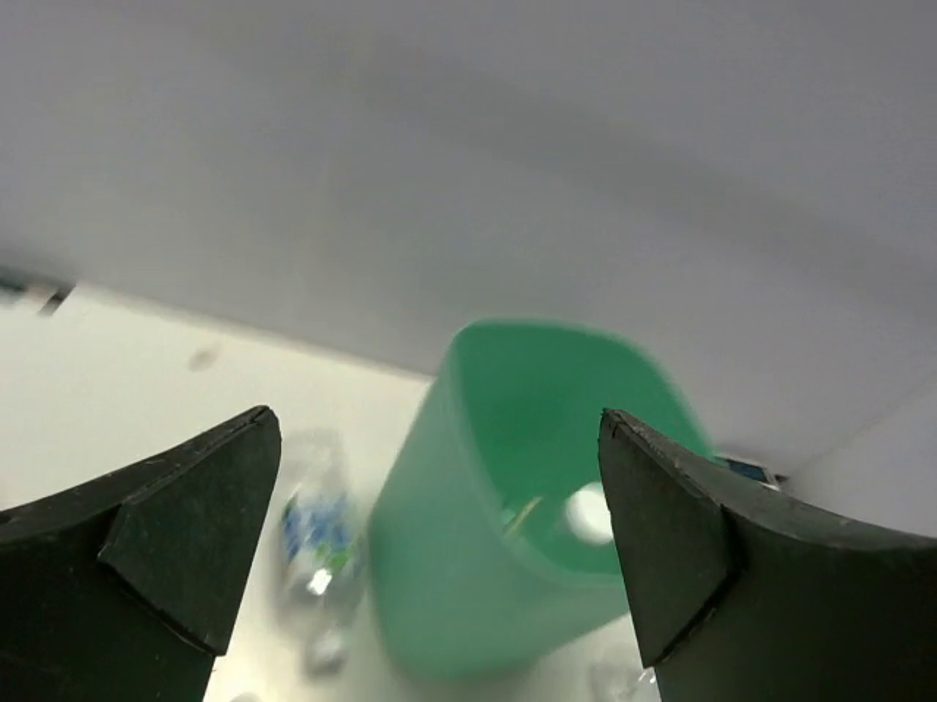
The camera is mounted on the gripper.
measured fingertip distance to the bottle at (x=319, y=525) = 382 mm
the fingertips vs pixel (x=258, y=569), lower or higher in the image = higher
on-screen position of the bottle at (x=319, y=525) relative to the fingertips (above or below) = below
